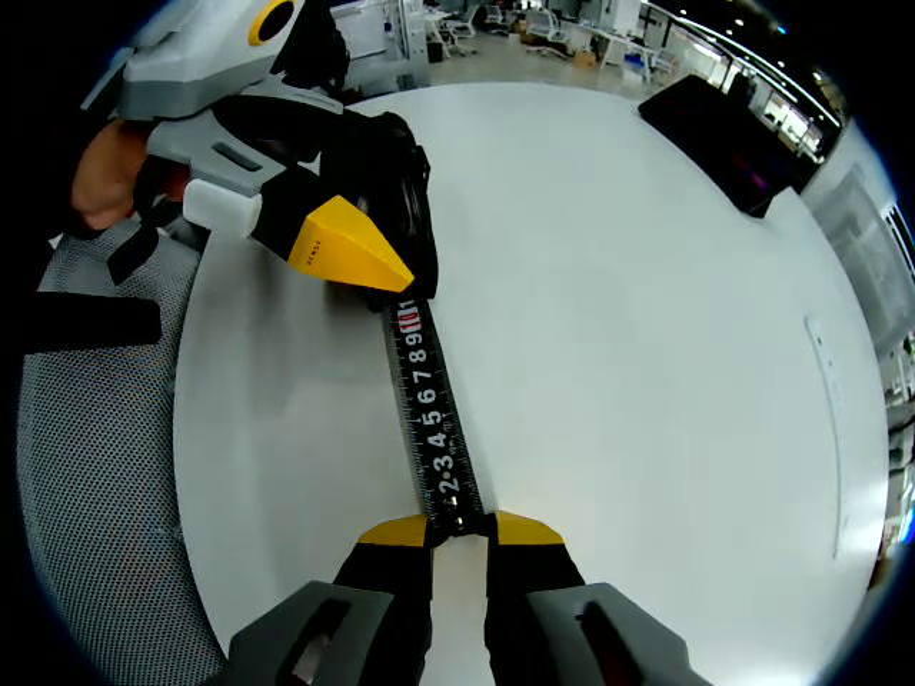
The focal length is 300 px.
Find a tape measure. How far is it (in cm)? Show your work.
Location: (436, 446)
Edge pixels: (404, 426), (456, 412)
Span in the image = sqrt((456 - 404)^2 + (426 - 412)^2) = 54 px
True span: about 2.2 cm
Depth = focal length * true span / span in the image = 300 * 2.2 / 54 = 12.2 cm
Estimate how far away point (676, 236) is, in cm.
18.2
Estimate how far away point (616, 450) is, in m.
0.135
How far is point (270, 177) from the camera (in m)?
0.083
